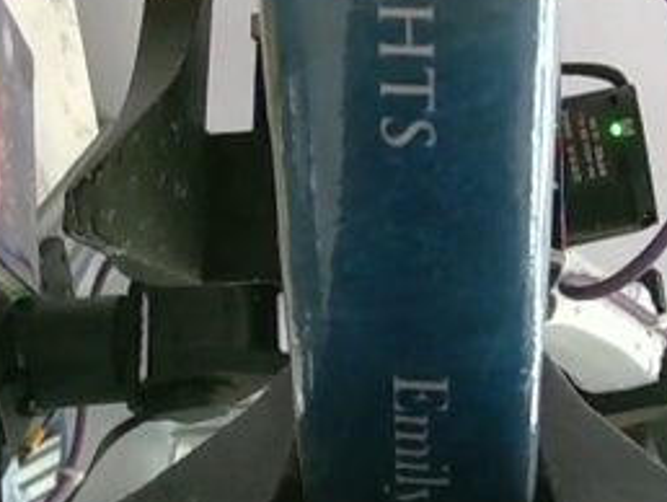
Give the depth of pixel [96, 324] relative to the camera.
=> 22.7 inches
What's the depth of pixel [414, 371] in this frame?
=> 3.2 inches
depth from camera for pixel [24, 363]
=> 22.7 inches
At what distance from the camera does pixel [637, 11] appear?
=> 32.0 inches
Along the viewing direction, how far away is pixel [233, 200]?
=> 13.1 inches
